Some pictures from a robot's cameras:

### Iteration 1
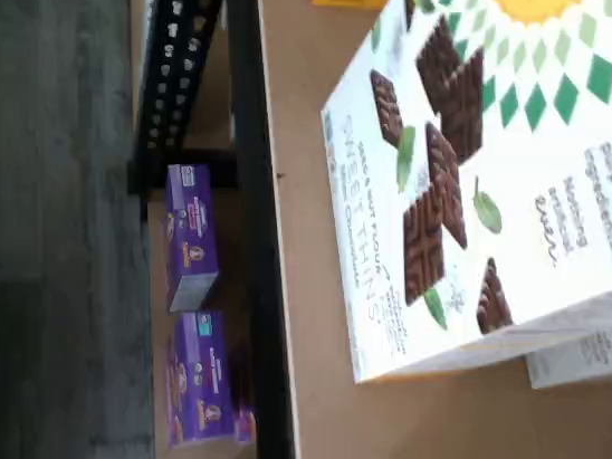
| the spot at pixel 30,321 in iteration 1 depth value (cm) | 96.7 |
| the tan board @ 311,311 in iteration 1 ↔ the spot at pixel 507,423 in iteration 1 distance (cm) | 11.1 |

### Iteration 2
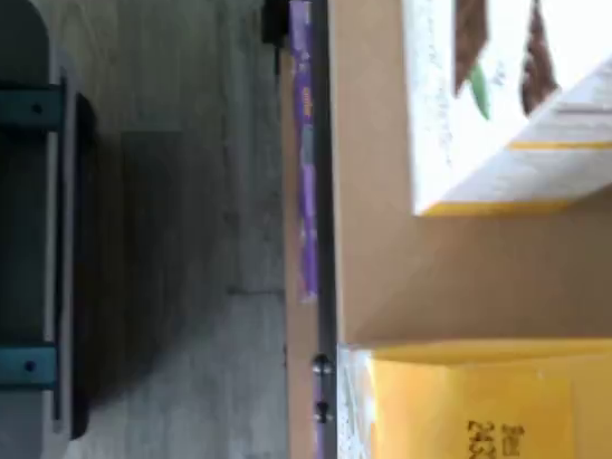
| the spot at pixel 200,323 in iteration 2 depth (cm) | 96.0 |
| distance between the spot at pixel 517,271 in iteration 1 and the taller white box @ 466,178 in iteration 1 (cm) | 3.8 |
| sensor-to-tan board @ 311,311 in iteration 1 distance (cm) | 31.5 |
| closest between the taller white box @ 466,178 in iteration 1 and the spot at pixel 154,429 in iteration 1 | taller white box @ 466,178 in iteration 1 |
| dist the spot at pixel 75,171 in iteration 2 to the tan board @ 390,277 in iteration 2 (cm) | 58.4 |
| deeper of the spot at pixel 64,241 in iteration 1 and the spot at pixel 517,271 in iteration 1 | spot at pixel 64,241 in iteration 1 |
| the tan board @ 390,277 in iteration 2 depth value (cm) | 25.1 |
